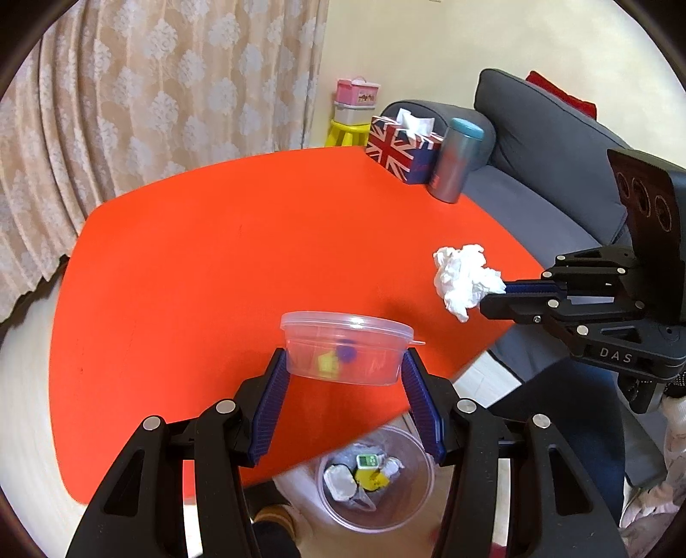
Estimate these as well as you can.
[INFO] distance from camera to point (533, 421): 6.1 cm
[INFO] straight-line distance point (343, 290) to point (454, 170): 31.4 cm
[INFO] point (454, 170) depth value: 40.4 cm
